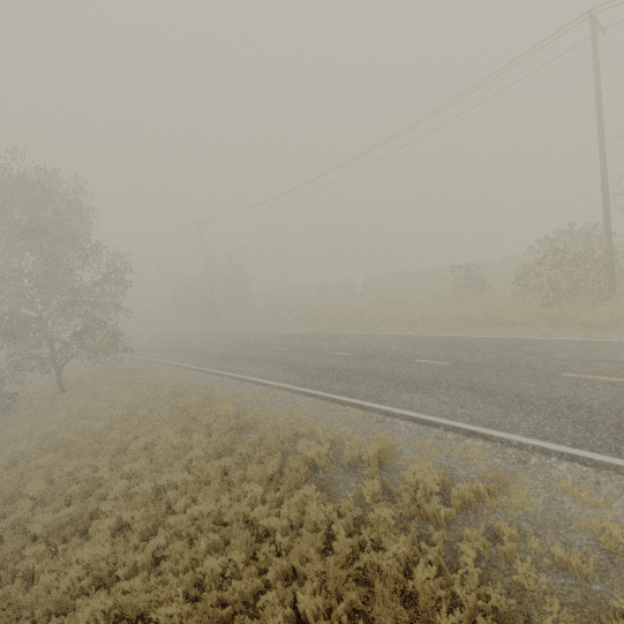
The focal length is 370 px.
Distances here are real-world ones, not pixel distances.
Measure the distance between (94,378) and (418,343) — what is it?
21306mm

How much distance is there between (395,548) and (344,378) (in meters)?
8.76

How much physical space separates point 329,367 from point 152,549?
33.2 feet

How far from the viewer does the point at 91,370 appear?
28787 millimetres

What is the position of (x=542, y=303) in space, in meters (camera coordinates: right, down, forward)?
(10.81, -0.34, 17.79)

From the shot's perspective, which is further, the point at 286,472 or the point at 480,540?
the point at 286,472

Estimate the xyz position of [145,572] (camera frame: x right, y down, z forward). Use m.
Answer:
(-3.30, 5.18, 7.10)

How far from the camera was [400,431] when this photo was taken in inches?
408

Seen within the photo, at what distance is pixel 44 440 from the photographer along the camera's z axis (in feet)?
52.6

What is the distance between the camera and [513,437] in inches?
346

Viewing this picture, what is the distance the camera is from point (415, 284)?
3301cm

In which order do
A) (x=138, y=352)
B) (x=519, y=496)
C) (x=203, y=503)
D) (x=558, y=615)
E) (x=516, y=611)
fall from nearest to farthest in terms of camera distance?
(x=558, y=615) < (x=516, y=611) < (x=519, y=496) < (x=203, y=503) < (x=138, y=352)

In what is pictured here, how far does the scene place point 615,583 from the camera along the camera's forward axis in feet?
17.3

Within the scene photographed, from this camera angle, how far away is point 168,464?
11.2 meters

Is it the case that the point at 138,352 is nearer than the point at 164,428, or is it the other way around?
the point at 164,428

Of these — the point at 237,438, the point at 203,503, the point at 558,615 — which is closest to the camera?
the point at 558,615

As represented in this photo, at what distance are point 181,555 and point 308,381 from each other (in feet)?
28.2

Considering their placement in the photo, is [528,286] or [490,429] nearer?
[490,429]

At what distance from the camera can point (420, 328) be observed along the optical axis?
67.3ft

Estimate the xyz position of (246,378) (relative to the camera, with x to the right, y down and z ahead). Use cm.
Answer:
(-324, 330, 1786)

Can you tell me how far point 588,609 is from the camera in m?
5.03

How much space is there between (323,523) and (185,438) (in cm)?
645
